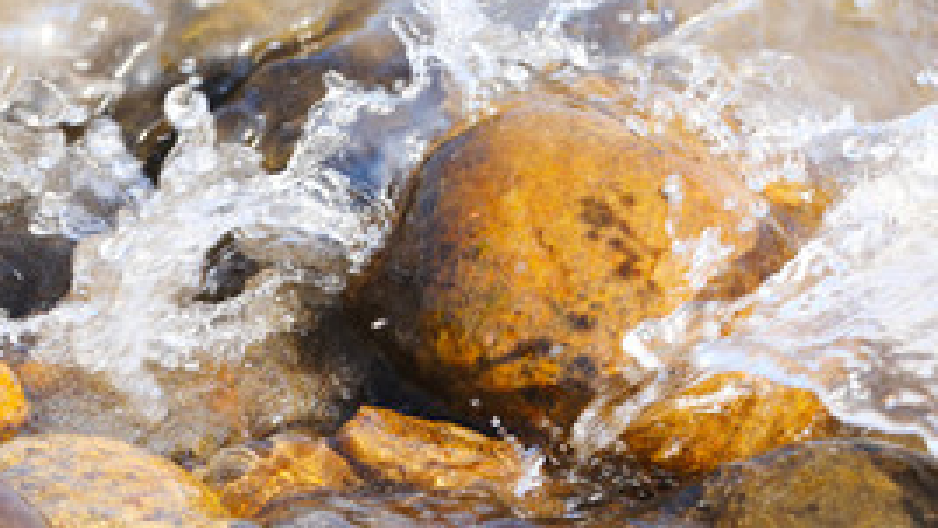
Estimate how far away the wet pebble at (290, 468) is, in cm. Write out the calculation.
Opposite edges: (212, 491), (342, 454)
Physical span ≈ 22.1 cm
Apparent span = √((342 − 212)² + (491 − 454)²) = 135 px
Focal length ≈ 1970 px
Depth = focal length × physical span / apparent span = 1970 × 22.1 / 135 = 322.5 cm
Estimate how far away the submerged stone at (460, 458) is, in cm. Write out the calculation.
Opposite edges: (336, 436), (542, 481)
Physical span ≈ 35.4 cm
Apparent span = √((542 − 336)² + (481 − 436)²) = 211 px
Depth = focal length × physical span / apparent span = 1970 × 35.4 / 211 = 330.5 cm
